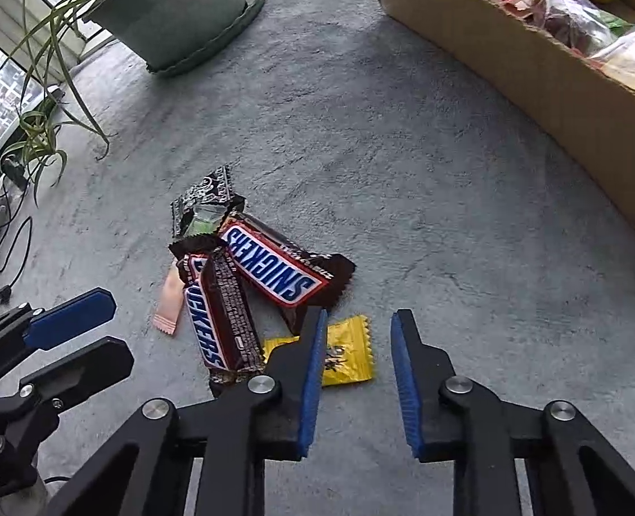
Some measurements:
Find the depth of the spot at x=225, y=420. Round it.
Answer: around 7 centimeters
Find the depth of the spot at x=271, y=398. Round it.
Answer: around 8 centimeters
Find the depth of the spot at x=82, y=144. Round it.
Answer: around 35 centimeters
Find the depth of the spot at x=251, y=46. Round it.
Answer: around 25 centimeters
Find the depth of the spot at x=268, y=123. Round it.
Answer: around 21 centimeters
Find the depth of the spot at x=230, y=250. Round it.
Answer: around 16 centimeters
